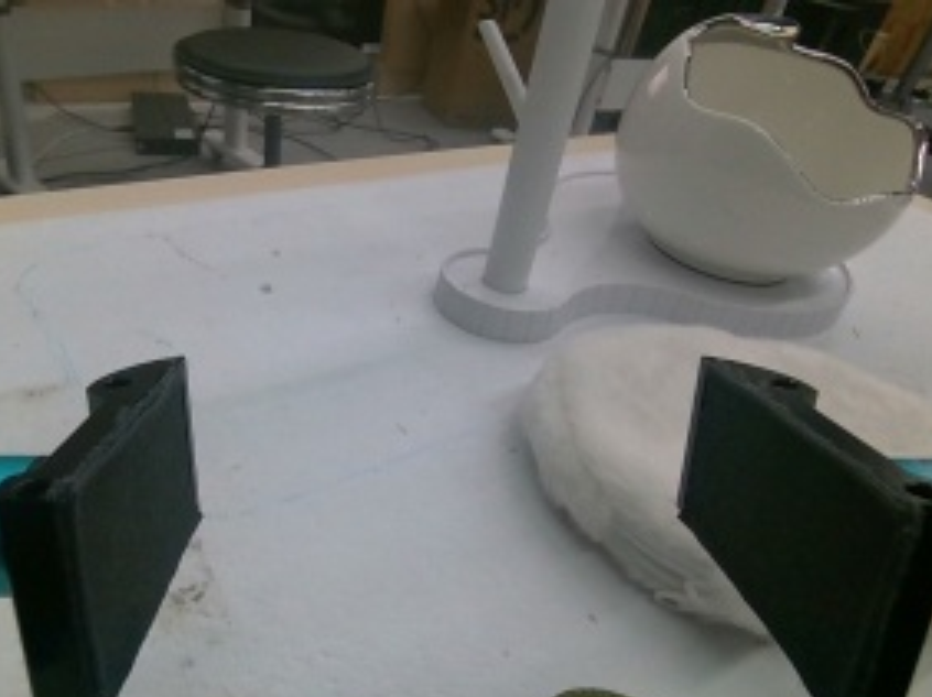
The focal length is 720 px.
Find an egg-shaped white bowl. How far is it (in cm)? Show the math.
Location: (768, 166)
Edge pixels: (645, 78), (870, 240)
Span in pixels = √((870 - 645)² + (240 - 78)²) = 277 px
Actual span ≈ 12.3 cm
Distance from the camera = focal length × actual span / span in pixels = 720 × 12.3 / 277 = 32.0 cm
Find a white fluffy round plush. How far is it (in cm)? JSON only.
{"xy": [606, 407], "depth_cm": 24.4}
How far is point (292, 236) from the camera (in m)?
0.357
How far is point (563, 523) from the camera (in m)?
0.226
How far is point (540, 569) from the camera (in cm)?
21.0
